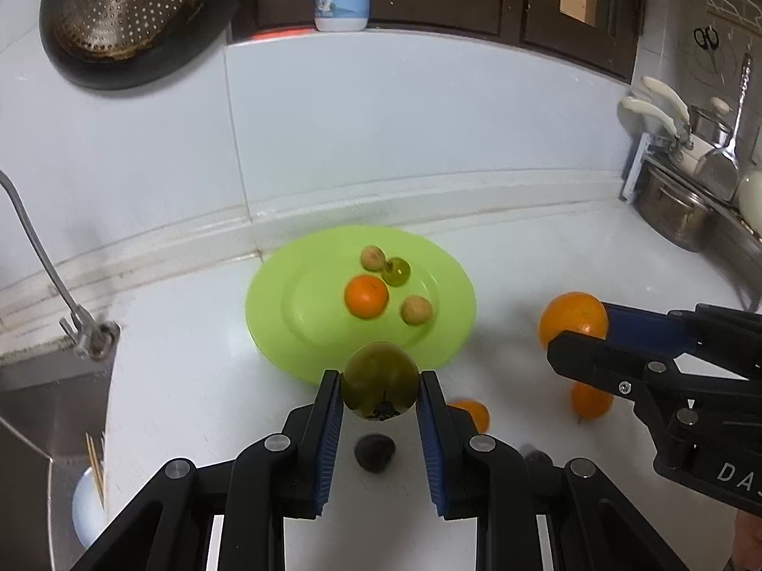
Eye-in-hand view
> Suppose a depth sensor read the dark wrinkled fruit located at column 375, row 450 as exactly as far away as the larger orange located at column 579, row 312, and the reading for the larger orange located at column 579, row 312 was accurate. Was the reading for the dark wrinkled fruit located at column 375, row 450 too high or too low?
too low
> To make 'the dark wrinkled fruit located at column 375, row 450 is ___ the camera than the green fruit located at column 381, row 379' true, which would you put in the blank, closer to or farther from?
farther from
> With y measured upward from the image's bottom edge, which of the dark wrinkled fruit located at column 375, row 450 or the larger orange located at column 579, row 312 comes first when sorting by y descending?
the larger orange
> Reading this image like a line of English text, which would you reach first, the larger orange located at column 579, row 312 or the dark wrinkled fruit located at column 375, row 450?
the dark wrinkled fruit
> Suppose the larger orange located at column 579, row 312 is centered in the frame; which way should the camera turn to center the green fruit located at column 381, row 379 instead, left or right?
left
